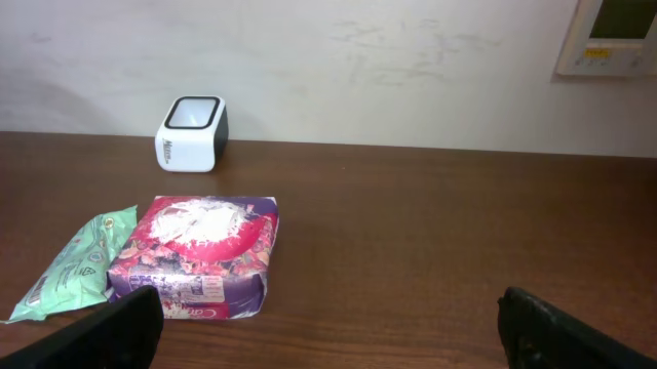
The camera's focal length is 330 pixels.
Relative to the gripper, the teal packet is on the left.
